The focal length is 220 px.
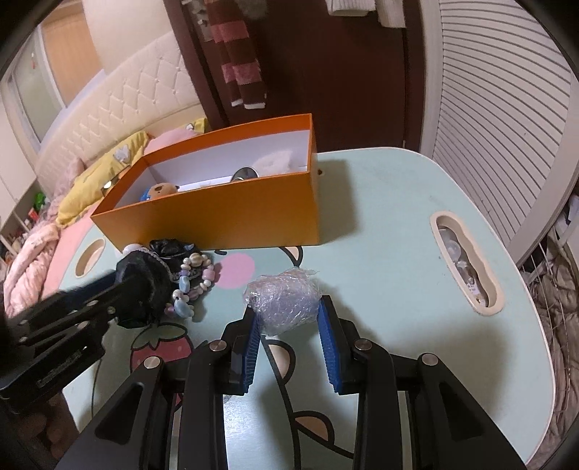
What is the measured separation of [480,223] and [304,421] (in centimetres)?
21.8

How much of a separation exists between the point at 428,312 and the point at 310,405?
9.4 centimetres

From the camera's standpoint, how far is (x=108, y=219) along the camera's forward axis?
0.166 m

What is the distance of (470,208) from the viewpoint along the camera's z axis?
16.8 centimetres

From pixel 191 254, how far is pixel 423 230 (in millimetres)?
190

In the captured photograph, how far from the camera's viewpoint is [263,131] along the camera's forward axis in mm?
219

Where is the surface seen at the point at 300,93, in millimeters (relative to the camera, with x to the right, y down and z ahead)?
(31, -516, 622)

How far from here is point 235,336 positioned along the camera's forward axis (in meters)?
0.082

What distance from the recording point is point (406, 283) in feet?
0.452

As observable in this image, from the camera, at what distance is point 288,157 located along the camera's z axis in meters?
0.219

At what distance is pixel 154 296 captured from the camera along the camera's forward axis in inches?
5.27

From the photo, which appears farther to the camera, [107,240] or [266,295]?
[107,240]

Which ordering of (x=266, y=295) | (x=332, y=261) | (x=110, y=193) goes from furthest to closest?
1. (x=110, y=193)
2. (x=332, y=261)
3. (x=266, y=295)

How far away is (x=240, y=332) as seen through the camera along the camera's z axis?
8.6 centimetres

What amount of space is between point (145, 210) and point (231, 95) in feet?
1.997

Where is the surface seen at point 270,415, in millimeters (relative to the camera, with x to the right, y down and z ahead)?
(-12, 96, 99)

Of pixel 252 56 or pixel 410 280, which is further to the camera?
pixel 252 56

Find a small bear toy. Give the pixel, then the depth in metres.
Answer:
(158, 191), 0.234 metres
